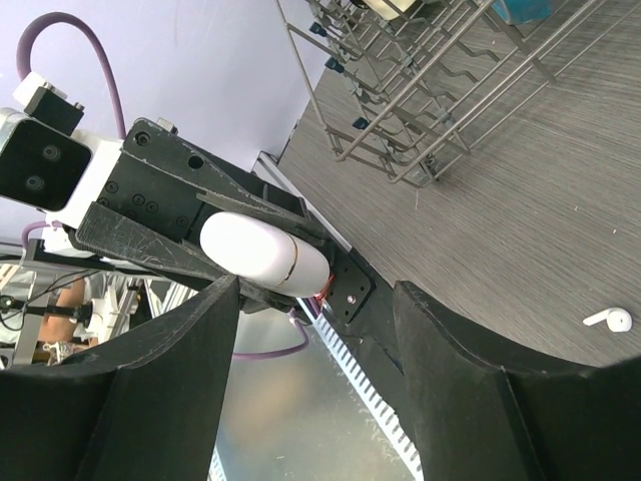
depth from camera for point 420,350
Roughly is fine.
About 0.11 m.
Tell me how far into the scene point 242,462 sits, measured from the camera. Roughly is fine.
Somewhere near 0.62 m.
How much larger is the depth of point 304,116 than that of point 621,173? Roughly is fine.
Point 304,116 sits 0.36 m further back.
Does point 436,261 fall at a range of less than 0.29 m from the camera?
nope
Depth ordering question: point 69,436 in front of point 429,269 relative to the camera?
yep
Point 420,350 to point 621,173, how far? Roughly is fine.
About 0.30 m.
